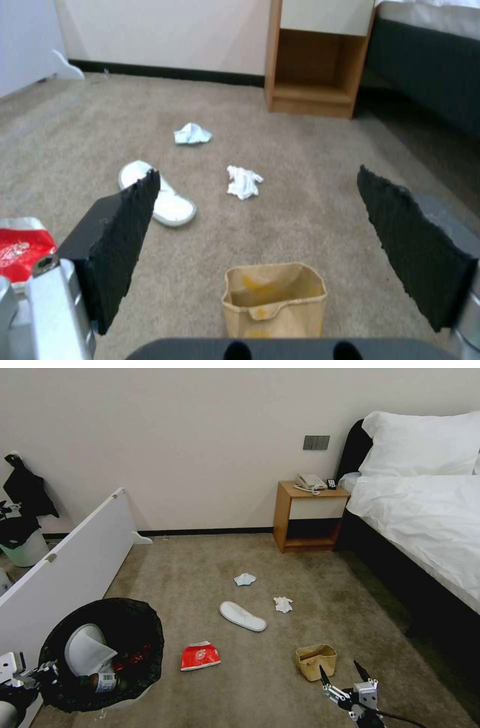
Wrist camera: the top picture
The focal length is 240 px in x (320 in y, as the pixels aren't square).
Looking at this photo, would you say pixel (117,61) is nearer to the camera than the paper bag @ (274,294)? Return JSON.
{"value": false}
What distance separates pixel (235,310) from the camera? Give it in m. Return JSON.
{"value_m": 0.361}
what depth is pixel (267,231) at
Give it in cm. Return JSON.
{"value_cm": 60.5}
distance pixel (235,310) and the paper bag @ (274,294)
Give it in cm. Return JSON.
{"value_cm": 10.4}
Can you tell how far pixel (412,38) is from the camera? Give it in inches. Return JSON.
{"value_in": 31.6}
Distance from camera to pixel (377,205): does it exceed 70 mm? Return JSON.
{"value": true}
